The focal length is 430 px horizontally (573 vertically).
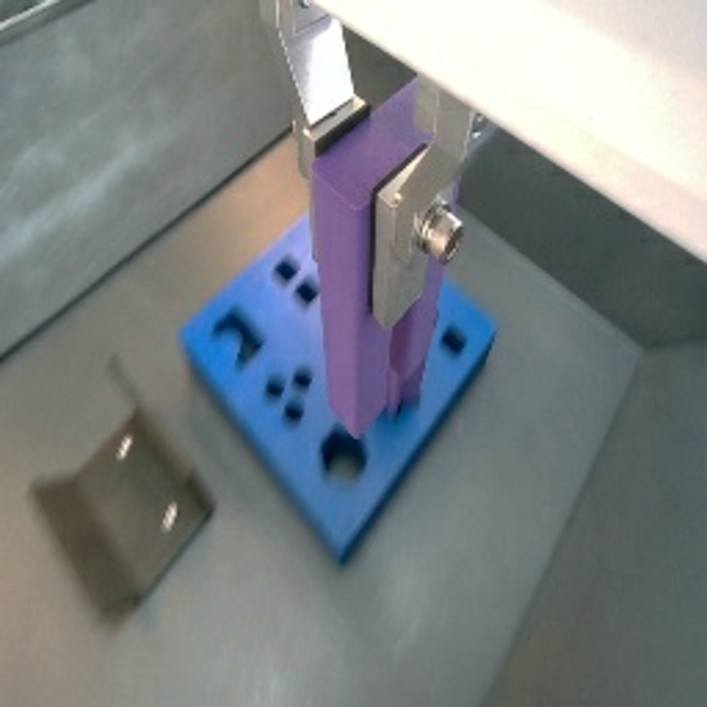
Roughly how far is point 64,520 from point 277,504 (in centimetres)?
18.3

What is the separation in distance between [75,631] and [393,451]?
29.2 centimetres

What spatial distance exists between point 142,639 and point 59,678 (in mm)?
65

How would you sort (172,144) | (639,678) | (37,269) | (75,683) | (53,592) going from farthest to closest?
(172,144), (37,269), (53,592), (75,683), (639,678)

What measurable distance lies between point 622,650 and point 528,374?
218 millimetres

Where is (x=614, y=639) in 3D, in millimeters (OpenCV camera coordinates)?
(192, 154, 305)

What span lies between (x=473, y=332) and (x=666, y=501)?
0.188 m

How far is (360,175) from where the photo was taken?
12.1 cm

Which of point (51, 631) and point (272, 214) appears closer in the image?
point (51, 631)

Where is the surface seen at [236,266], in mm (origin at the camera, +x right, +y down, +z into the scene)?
(-134, -80, 528)

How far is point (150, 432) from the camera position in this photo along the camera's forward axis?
38.4 cm

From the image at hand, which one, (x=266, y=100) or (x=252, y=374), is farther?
(x=266, y=100)

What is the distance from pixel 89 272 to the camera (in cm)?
50.7

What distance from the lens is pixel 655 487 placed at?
35.8cm

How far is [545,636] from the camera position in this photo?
0.340 meters

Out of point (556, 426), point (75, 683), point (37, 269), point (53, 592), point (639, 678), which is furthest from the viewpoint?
point (37, 269)

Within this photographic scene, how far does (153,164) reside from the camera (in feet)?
1.770

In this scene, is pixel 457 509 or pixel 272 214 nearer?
pixel 457 509

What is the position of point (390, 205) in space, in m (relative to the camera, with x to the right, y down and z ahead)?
(0.012, -0.029, 0.113)

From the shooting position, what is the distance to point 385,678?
13.66 inches

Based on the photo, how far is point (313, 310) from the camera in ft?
1.436

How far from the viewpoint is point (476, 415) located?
0.446 meters

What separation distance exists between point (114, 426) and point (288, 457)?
19.9 centimetres
